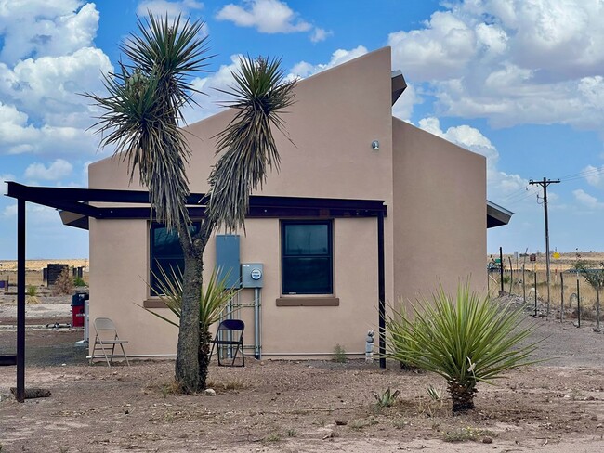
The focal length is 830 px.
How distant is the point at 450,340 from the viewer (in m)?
9.13

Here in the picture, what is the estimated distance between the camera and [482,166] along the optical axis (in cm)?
1622

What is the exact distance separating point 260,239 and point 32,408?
19.7ft

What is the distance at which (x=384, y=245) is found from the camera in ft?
48.6

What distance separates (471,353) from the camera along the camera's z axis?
909 cm

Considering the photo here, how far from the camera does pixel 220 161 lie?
11.4m

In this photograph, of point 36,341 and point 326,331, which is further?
point 36,341

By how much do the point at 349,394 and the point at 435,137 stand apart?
6646mm

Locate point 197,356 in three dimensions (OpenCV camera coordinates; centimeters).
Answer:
(-141, 177, 1128)

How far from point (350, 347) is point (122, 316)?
4.21m

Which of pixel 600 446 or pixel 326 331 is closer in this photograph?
pixel 600 446

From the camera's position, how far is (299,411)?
966 centimetres

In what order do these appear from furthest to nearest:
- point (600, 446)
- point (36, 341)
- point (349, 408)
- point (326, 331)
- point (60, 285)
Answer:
1. point (60, 285)
2. point (36, 341)
3. point (326, 331)
4. point (349, 408)
5. point (600, 446)

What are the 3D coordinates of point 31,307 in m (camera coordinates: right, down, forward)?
(-10.86, 3.26, 33.44)

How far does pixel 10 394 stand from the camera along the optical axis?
37.4 ft

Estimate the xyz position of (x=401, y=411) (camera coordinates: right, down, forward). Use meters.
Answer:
(1.12, 2.08, 9.35)

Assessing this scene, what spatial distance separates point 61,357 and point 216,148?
517cm

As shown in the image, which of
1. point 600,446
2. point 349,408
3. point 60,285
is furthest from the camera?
point 60,285

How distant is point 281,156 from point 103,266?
383cm

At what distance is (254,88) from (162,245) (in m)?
5.10

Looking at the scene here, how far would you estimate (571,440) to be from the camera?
7914 mm

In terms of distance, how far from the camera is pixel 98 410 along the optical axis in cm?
998
